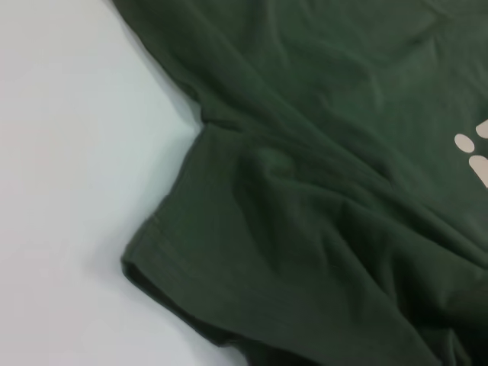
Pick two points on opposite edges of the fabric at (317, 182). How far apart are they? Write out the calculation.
Real span ~ 17.0 cm
Edge pixels: (176, 182), (482, 182)
Apparent span = 482 - 176 = 306 px
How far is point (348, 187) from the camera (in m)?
0.242
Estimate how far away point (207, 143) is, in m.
0.239
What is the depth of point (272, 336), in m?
0.198
